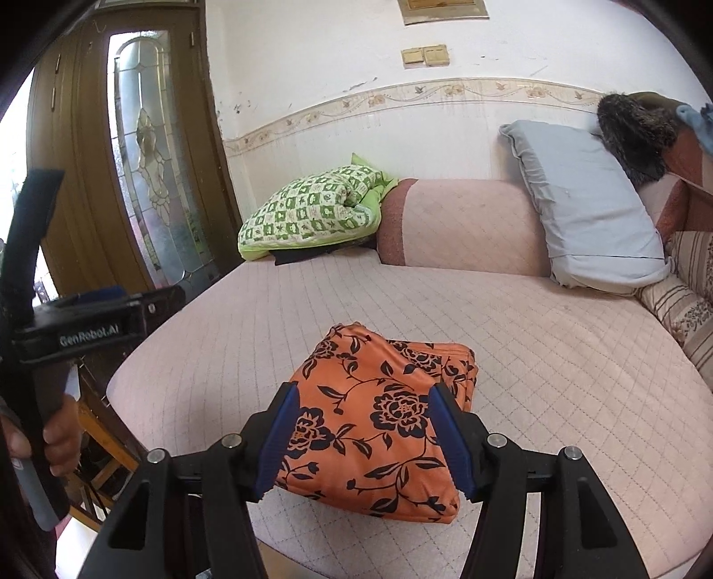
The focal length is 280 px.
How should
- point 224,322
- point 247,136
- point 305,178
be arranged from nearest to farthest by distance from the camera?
point 224,322 → point 305,178 → point 247,136

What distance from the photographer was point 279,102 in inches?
39.27

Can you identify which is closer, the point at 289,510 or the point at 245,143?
the point at 289,510

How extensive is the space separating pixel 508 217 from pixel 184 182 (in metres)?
1.336

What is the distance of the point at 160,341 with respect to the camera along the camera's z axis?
0.598m

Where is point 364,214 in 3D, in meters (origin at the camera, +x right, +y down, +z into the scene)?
(0.017, -0.272, 0.746)

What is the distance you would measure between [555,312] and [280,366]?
22.22 inches

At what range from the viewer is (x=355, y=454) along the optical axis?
0.250m

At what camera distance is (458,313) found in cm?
53.2

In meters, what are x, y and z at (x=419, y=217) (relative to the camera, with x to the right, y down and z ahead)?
(0.179, -0.273, 0.762)

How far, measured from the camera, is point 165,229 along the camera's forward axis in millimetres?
980

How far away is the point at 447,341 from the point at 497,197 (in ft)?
1.627

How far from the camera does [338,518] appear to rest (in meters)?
0.237

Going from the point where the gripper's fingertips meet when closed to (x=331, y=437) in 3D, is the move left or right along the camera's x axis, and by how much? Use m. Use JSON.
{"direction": "left", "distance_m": 0.030}

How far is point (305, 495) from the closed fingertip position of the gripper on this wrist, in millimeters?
202

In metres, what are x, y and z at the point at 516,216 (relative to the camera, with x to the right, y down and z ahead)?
(0.430, -0.255, 0.629)

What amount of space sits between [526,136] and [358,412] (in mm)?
851

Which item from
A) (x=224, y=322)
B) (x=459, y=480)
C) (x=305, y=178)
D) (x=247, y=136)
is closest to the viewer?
(x=459, y=480)

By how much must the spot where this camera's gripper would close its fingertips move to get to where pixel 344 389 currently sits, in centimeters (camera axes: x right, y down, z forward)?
(-1.9, 6.4, 20.6)

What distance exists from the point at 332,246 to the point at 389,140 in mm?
512

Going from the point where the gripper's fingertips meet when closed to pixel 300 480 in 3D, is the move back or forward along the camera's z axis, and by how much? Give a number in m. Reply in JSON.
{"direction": "forward", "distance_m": 0.105}

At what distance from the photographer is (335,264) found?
0.832 meters

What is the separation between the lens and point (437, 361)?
14.65 inches

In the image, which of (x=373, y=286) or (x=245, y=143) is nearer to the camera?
(x=373, y=286)

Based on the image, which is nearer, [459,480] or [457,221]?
[459,480]

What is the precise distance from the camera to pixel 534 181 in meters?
0.549

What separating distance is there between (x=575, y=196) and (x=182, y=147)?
1.518 m
